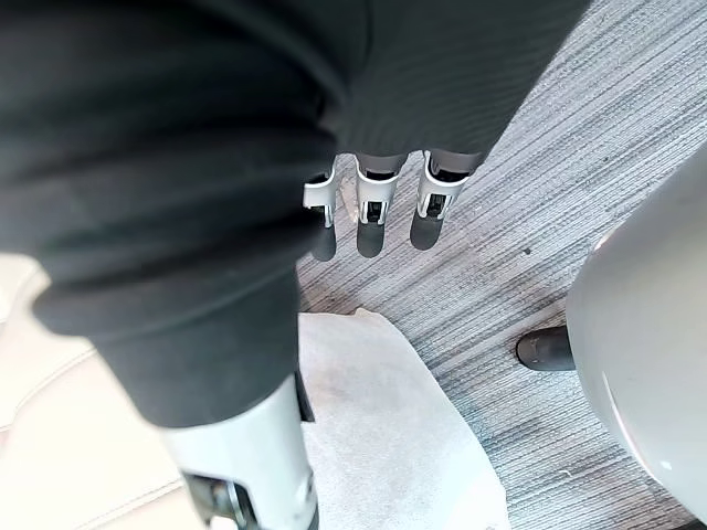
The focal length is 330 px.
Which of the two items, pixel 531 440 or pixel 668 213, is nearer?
pixel 668 213

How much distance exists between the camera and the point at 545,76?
552mm

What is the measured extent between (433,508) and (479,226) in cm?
41.8

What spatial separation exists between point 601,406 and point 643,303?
6.2cm

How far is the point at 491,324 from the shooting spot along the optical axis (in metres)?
0.547

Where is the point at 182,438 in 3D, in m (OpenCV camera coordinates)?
(-0.032, 0.032, 0.066)

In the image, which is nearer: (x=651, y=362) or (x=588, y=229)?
(x=651, y=362)

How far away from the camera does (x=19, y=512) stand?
37.8 centimetres

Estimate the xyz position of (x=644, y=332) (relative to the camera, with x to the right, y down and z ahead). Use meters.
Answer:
(0.128, 0.023, 0.142)

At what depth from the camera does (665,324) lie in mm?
133

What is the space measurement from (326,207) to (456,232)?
0.488m

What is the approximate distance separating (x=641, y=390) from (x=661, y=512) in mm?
513

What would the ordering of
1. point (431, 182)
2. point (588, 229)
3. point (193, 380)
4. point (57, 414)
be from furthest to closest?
point (588, 229) > point (57, 414) > point (431, 182) > point (193, 380)

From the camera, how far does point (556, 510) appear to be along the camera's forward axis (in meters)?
0.502

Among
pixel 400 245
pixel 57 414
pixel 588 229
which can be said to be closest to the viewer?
pixel 57 414

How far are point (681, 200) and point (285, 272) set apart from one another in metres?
0.169

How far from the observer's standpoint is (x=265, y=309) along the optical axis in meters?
0.063

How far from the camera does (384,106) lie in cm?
7.1

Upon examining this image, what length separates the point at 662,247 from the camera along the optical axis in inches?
5.42

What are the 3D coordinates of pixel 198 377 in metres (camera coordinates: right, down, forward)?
(-0.026, 0.018, 0.060)

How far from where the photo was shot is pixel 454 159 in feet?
0.363

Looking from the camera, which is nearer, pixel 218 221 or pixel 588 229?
pixel 218 221

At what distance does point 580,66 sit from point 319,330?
0.585 meters
